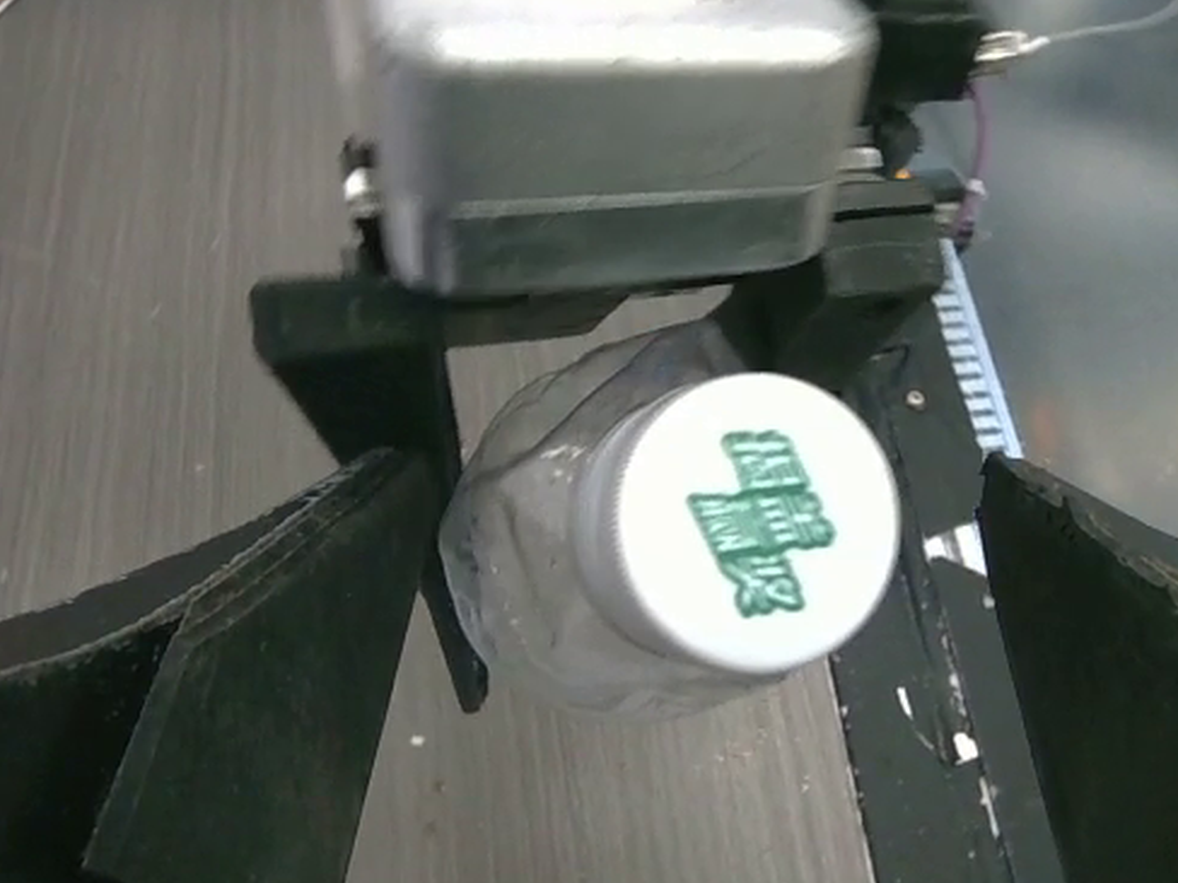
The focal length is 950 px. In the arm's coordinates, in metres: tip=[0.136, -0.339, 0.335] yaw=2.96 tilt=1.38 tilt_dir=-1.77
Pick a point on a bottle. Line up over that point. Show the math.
Bottle: pixel (669, 527)
Going straight down, the gripper lands at: (702, 473)
Gap right in the picture ≈ -0.006 m
Gap up in the picture ≈ -0.027 m
Picture right, in the arm's axes = (cos(yaw), sin(yaw)) = (cos(2.96), sin(2.96)) = (-0.984, 0.181)
Picture up, in the arm's axes = (-sin(yaw), cos(yaw)) = (-0.181, -0.984)
Move = gap right × picture right + gap up × picture up = -0.006 × (-0.984, 0.181) + (-0.027) × (-0.181, -0.984) = (0.011, 0.025) m
Target = tip + move = (0.136, -0.339) + (0.011, 0.025) = (0.147, -0.314) m
Length of the move = √(0.011² + 0.025²) = 0.027 m
Lined up already (within 0.02 m)? 0.027 ≥ 0.02, so no
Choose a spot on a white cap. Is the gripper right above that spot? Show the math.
White cap: pixel (739, 503)
Going straight down, the gripper lands at: (702, 473)
Gap right in the picture ≈ 0.000 m
Gap up in the picture ≈ -0.024 m
Picture right, in the arm's axes = (cos(yaw), sin(yaw)) = (cos(2.96), sin(2.96)) = (-0.984, 0.181)
Picture up, in the arm's axes = (-sin(yaw), cos(yaw)) = (-0.181, -0.984)
Move = gap right × picture right + gap up × picture up = 0.000 × (-0.984, 0.181) + (-0.024) × (-0.181, -0.984) = (0.004, 0.024) m
Target = tip + move = (0.136, -0.339) + (0.004, 0.024) = (0.140, -0.315) m
Length of the move = √(0.004² + 0.024²) = 0.024 m
Lined up (within 0.02 m)? 0.024 ≥ 0.02, so no
